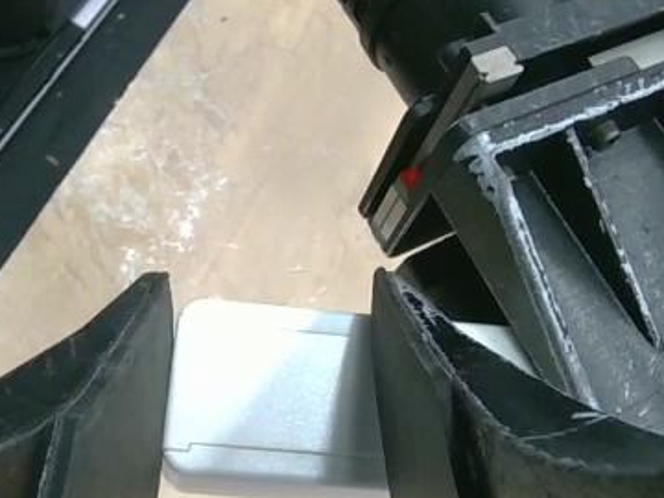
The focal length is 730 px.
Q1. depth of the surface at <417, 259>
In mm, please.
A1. 186 millimetres

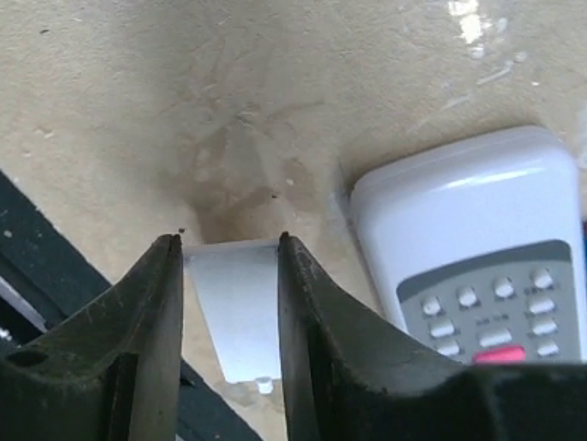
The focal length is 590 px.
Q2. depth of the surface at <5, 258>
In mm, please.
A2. 187 millimetres

